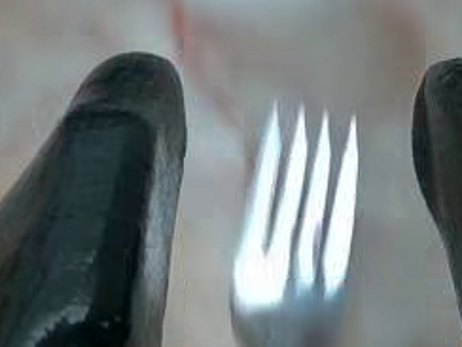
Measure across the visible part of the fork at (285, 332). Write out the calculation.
Real size ~ 1.8 cm
Opposite edges: (233, 322), (324, 340)
Size in pixels = sqrt((324 - 233)**2 + (340 - 322)**2) = 93 px
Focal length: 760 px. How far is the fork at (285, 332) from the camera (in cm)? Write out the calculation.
Depth = focal length * real size / size in pixels = 760 * 1.8 / 93 = 14.7 cm
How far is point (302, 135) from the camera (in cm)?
18.4
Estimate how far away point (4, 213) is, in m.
0.067
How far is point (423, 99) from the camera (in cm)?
10.1
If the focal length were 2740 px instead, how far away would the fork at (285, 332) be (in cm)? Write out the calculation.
Depth = focal length * real size / size in pixels = 2740 * 1.8 / 93 = 53.0 cm
